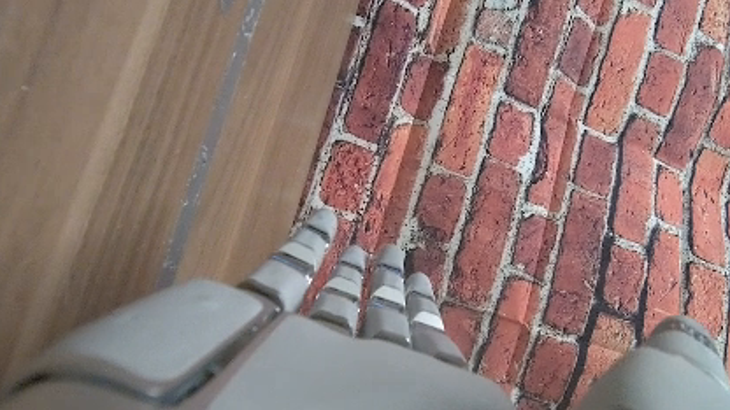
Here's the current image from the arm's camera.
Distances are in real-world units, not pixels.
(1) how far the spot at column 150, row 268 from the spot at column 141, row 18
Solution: 11.5 cm
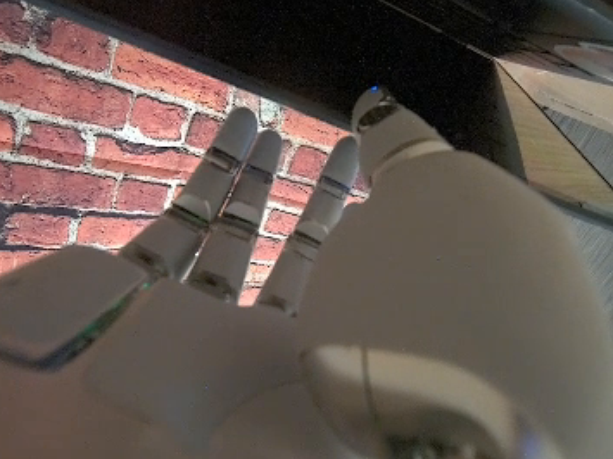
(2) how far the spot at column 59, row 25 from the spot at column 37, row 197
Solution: 24.0 cm
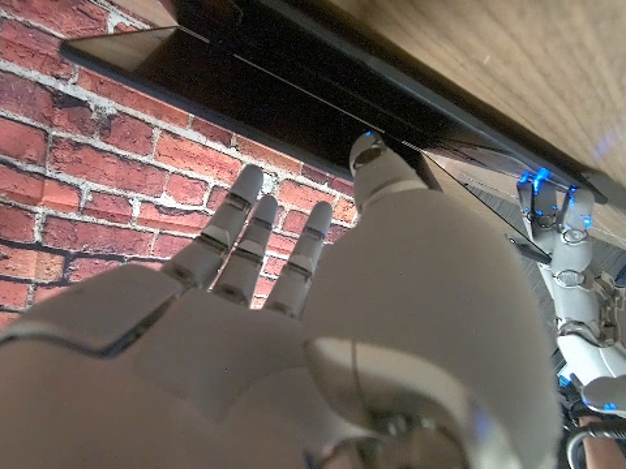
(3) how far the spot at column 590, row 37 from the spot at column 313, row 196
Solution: 73.6 cm
